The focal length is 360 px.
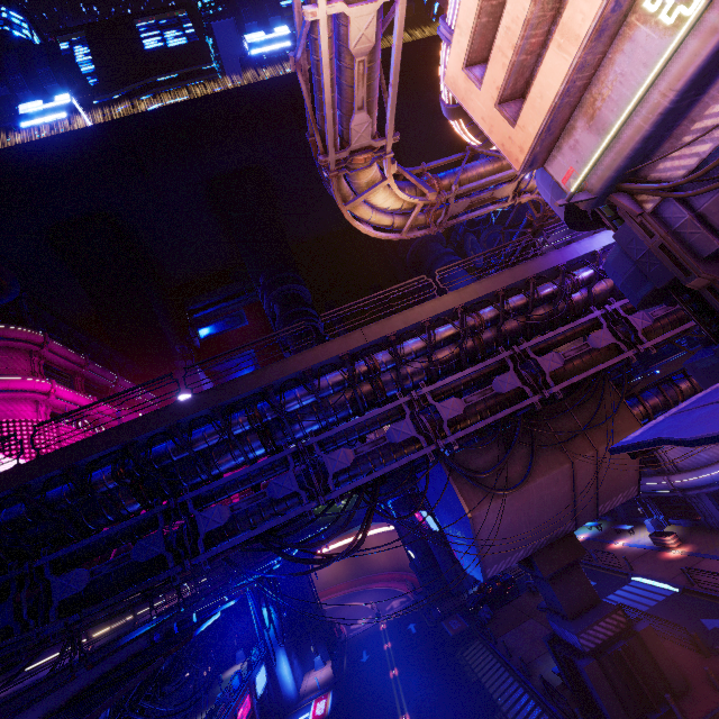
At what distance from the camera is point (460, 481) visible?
16906 millimetres

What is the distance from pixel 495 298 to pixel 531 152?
8.90 m

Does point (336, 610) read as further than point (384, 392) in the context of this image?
Yes

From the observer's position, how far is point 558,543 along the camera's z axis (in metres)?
19.0

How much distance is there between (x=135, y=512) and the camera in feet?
45.9

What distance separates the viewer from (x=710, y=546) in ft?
86.9

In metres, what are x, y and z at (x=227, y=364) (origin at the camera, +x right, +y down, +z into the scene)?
(-23.13, 0.89, 63.00)

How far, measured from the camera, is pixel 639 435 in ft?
15.2

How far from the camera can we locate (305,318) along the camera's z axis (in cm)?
5109

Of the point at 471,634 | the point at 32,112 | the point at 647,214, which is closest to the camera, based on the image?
the point at 647,214

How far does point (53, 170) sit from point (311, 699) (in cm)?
7331

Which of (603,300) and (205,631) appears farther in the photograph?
(603,300)

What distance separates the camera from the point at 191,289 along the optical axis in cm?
7544

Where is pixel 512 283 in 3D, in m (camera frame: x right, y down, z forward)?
(6.31, -3.12, 14.79)

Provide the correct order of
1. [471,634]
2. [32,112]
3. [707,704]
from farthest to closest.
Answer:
[32,112] > [471,634] > [707,704]

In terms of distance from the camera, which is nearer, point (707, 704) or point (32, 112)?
point (707, 704)

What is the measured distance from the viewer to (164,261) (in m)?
68.8

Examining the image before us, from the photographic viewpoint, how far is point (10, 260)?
56031 millimetres

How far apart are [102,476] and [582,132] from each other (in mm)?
16871

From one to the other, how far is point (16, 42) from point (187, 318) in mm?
69848

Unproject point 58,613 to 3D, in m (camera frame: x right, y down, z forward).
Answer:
(-10.33, 8.74, 12.35)

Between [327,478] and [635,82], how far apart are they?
44.4 feet

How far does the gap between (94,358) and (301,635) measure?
44.2 meters
